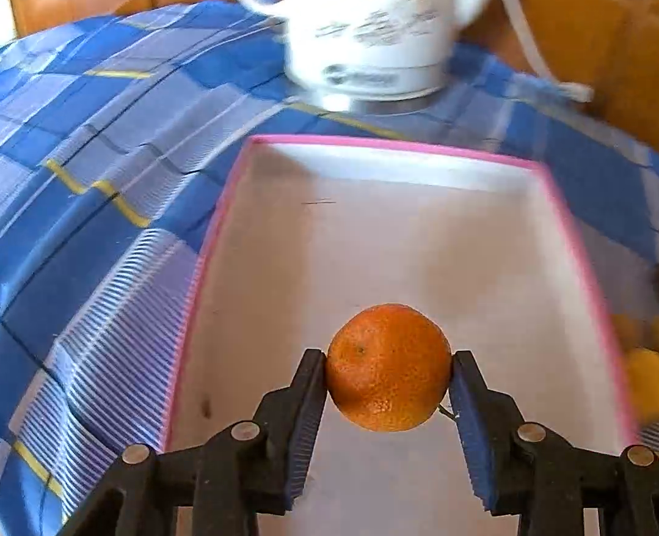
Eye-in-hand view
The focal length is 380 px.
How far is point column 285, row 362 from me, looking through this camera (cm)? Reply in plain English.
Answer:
Relative to the camera, point column 285, row 362 sits at a depth of 16.7 cm.
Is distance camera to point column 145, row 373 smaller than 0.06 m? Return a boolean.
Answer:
false
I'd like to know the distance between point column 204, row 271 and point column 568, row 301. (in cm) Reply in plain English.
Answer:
From point column 204, row 271 to point column 568, row 301 it is 18.9 cm.
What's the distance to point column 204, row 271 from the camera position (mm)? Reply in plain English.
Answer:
From the lens, point column 204, row 271 is about 162 mm away.
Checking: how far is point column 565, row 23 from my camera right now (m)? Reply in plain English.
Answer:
Point column 565, row 23 lies at roughly 0.299 m from the camera.
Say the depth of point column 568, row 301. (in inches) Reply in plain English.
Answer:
The camera is separated from point column 568, row 301 by 7.0 in.
